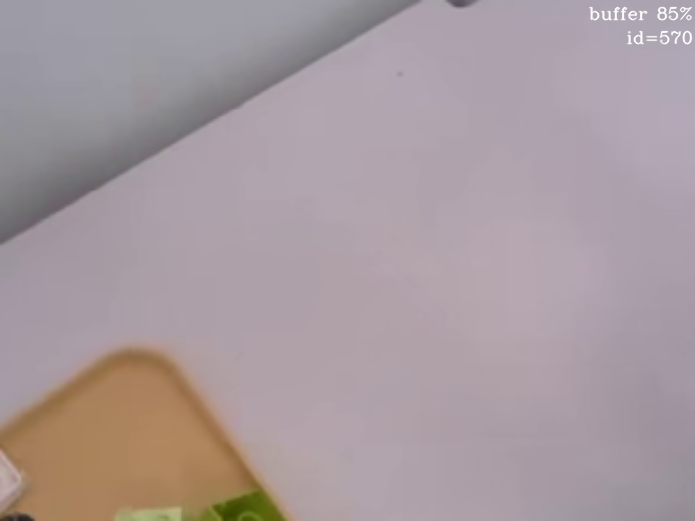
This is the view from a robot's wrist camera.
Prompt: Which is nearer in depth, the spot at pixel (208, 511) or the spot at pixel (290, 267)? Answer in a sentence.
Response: The spot at pixel (208, 511) is closer to the camera.

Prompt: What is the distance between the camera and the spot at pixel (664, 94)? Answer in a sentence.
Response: It's about 45.5 cm away.

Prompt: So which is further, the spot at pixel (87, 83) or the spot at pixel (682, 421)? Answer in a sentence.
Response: The spot at pixel (87, 83) sits farther back.

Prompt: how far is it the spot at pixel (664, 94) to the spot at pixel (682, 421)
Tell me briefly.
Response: Roughly 23.3 cm.

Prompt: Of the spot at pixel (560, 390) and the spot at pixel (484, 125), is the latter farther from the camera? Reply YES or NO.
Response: YES.

